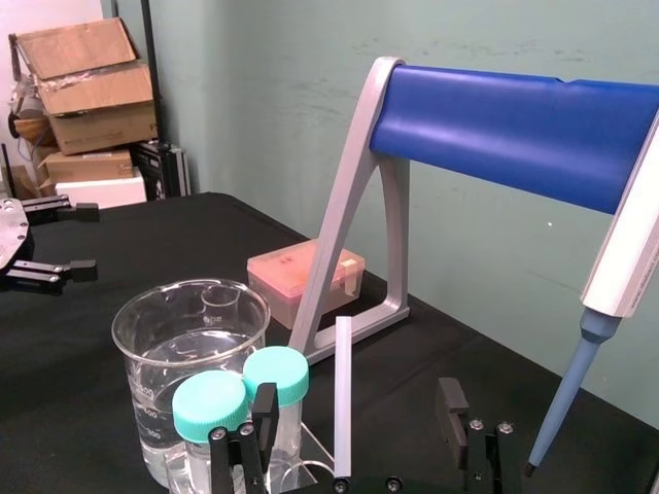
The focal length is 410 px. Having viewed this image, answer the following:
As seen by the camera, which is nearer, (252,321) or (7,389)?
(252,321)

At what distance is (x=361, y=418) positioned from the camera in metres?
0.341

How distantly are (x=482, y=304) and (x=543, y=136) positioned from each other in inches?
22.41

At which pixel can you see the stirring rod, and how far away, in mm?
(342, 395), 165 mm

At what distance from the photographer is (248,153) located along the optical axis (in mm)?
1317

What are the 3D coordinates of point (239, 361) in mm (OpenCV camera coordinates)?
(-53, 61, 228)

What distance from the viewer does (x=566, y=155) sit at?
23.2cm

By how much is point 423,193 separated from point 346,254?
1.209 feet

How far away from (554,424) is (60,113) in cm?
182.4

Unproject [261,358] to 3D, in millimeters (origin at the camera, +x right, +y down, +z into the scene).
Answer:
(-39, 56, 217)

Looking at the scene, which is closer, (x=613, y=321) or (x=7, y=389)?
(x=613, y=321)

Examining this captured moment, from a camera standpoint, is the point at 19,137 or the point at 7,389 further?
the point at 19,137

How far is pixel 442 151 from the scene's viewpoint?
11.27 inches

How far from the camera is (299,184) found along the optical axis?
3.727ft

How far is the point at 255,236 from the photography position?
2.174 ft

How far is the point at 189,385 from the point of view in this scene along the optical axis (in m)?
0.196

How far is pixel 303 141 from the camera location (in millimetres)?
1074

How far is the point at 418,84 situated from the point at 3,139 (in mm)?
2599
